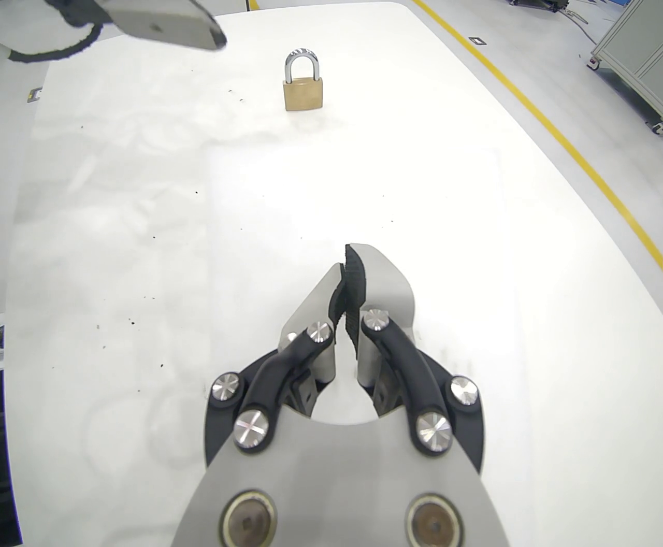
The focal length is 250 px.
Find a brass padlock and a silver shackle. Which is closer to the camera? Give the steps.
Brass padlock: at (302, 94), depth ≈ 28.2 cm
Silver shackle: at (302, 52), depth ≈ 24.4 cm
Compare the depths: 24.4 < 28.2
Closer to the camera: silver shackle
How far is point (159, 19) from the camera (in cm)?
10.1
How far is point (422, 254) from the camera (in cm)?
23.1
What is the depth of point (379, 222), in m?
0.241
